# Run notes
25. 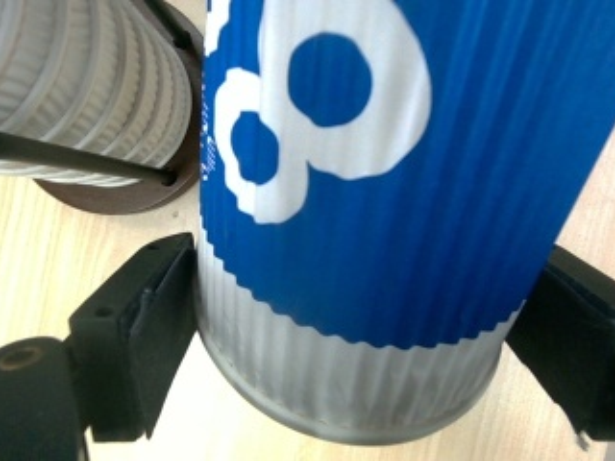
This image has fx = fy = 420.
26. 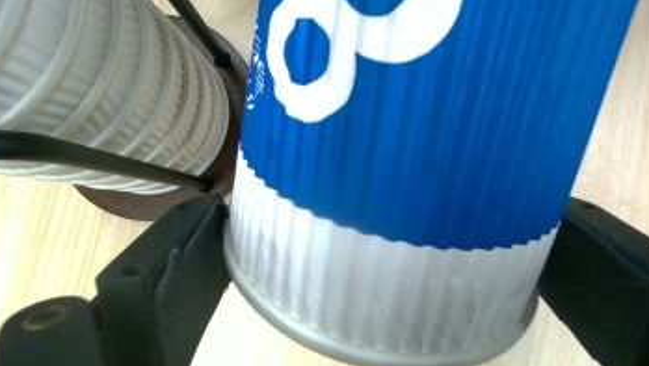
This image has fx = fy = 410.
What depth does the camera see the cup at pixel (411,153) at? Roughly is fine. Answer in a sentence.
From where the picture was taken, the cup at pixel (411,153) is about 53 millimeters away.
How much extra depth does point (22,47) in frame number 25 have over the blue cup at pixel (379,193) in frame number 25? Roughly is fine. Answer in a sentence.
Point (22,47) in frame number 25 is farther from the camera than the blue cup at pixel (379,193) in frame number 25 by 49 millimeters.
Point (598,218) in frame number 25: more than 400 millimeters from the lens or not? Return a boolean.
false
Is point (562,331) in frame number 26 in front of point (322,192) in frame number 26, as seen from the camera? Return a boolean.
false
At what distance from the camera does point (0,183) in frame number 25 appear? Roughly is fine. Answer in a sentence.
Along the camera's viewing axis, point (0,183) in frame number 25 is 213 millimeters out.
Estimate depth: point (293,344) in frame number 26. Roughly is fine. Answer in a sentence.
The depth at point (293,344) in frame number 26 is 202 millimeters.
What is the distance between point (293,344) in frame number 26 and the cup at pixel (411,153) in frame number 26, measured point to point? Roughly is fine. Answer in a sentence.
The direct distance between point (293,344) in frame number 26 and the cup at pixel (411,153) in frame number 26 works out to 174 millimeters.
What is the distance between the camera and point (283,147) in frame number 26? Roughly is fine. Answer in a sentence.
From the look of it, point (283,147) in frame number 26 is 60 millimeters from the camera.
